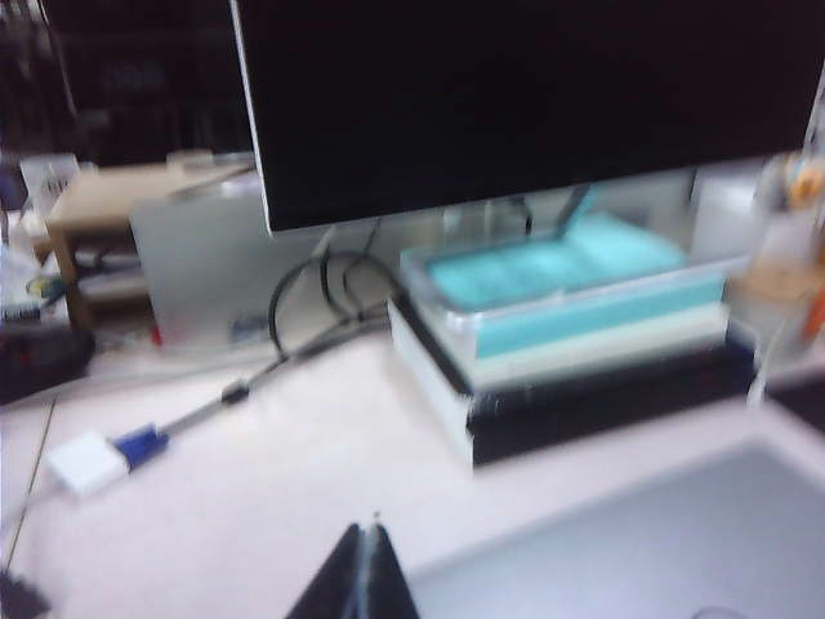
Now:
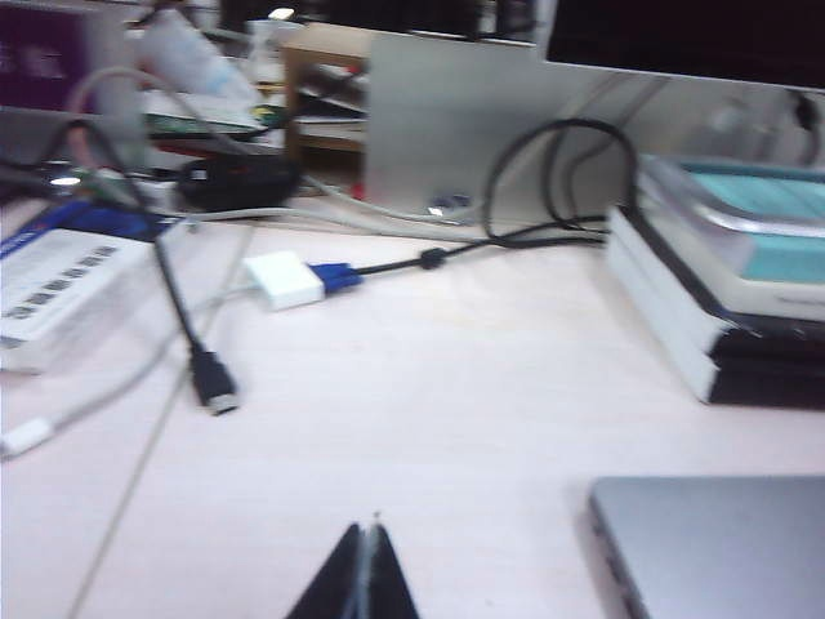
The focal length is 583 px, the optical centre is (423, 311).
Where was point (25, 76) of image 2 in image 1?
out of view
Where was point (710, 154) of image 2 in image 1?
[451, 240]
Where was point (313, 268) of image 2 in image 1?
[116, 444]
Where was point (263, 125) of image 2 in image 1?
[43, 298]
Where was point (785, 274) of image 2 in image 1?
[507, 349]
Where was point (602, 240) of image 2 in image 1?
[391, 323]
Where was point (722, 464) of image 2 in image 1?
[489, 524]
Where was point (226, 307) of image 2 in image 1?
[31, 514]
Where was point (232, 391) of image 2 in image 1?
[47, 608]
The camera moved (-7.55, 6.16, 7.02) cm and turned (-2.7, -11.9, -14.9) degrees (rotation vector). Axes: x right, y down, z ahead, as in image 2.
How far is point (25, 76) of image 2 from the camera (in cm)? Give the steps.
In image 1: out of view, so can't triangulate
Estimated depth ≈ 47.4 cm
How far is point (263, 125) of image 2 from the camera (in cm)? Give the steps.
In image 1: (43, 298)
Lens distortion: small
With the camera's turn undone = (43, 298) rotated by (2.7, 11.9, 14.9) degrees = (212, 200)
Shift in y = 200 − 125 = 75 px
Pixels from centre = 200 − 311 = -111 px
Depth = (focal length × move down − pixels from centre × move ahead) / shift = (583 × 6.16 − (-111) × 7.02) / 75 = (3591.28 − (-779.22)) / 75 = 4370.5 / 75 = 58.3 cm
